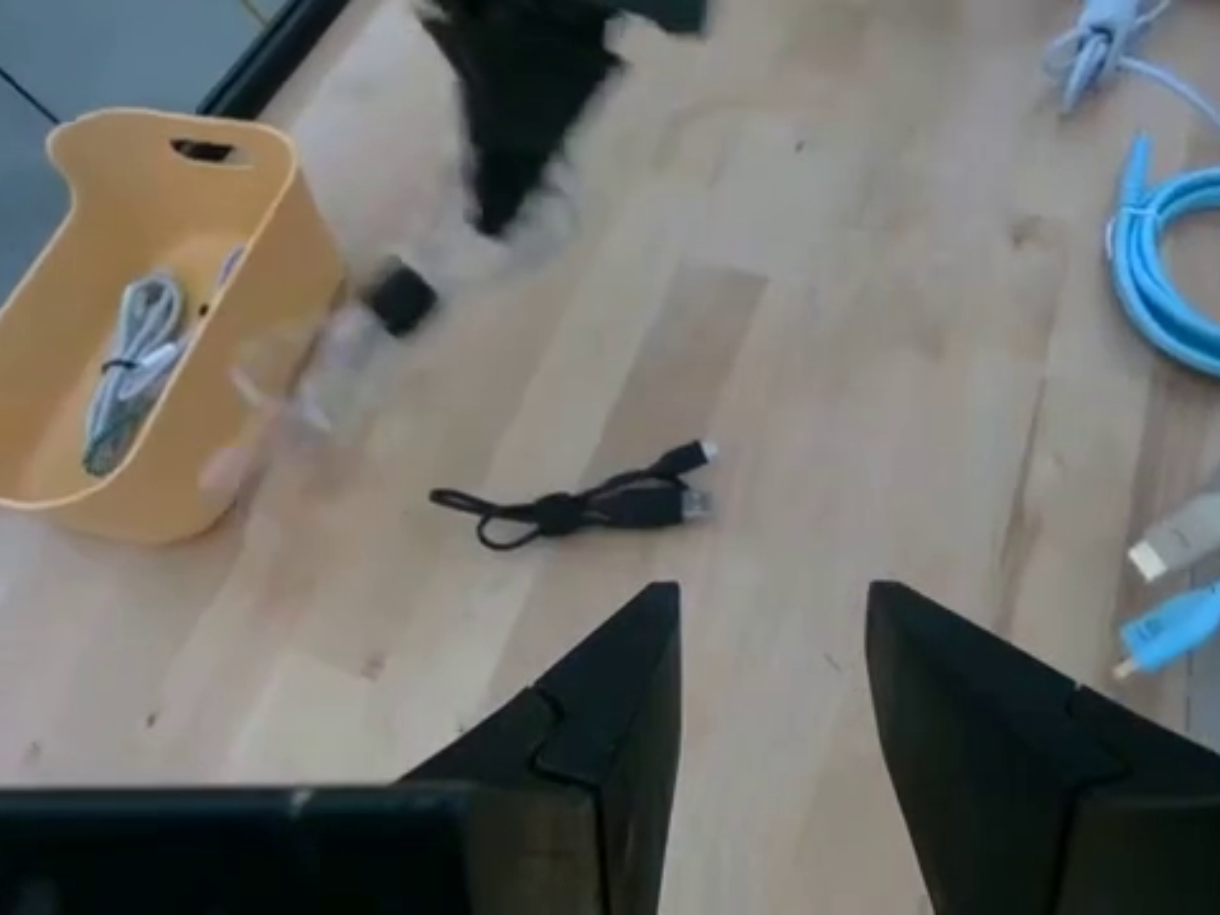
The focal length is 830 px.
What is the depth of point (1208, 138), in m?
0.438
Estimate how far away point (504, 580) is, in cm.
36.4
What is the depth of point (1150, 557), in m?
0.306
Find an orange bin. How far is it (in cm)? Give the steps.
Location: (169, 207)
Endpoints: (22, 510), (230, 123)
Span in the image = √((230 - 22)² + (510 - 123)²) = 439 px
True span ≈ 21.3 cm
Distance = focal length · true span / span in the image = 830 · 21.3 / 439 = 40.3 cm
